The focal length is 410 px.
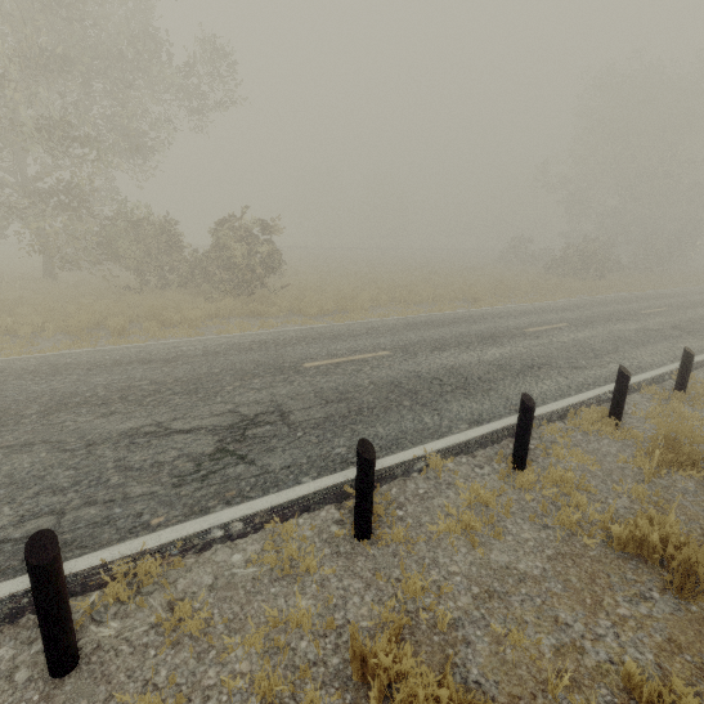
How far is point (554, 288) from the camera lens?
22955 mm

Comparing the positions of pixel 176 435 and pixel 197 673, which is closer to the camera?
pixel 197 673

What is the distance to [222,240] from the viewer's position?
1564 centimetres

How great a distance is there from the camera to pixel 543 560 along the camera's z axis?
412 cm

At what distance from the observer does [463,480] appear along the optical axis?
211 inches

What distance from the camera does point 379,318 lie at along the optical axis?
14769mm

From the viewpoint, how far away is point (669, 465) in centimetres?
576

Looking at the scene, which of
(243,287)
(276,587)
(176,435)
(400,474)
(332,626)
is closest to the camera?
(332,626)

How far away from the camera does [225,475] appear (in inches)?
195

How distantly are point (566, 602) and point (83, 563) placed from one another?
14.0 feet

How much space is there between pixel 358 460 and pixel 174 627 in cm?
198

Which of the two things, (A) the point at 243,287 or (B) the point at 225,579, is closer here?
(B) the point at 225,579

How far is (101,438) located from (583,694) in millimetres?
5737

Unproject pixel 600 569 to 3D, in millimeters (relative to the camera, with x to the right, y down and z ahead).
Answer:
(2399, 2094, 4032)

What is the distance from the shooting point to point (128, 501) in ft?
14.6

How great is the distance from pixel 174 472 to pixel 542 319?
12939 mm

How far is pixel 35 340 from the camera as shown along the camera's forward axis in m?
10.7

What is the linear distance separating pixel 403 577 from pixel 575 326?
12006 millimetres

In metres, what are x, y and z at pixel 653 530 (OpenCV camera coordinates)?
(3.01, 1.78, 4.16)

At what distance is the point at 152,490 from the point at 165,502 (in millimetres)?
273

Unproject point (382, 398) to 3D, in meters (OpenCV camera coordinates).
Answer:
(0.54, 0.80, 7.22)

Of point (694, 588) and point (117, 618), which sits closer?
point (117, 618)

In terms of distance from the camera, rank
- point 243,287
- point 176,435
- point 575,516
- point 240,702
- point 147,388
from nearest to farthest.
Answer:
point 240,702, point 575,516, point 176,435, point 147,388, point 243,287
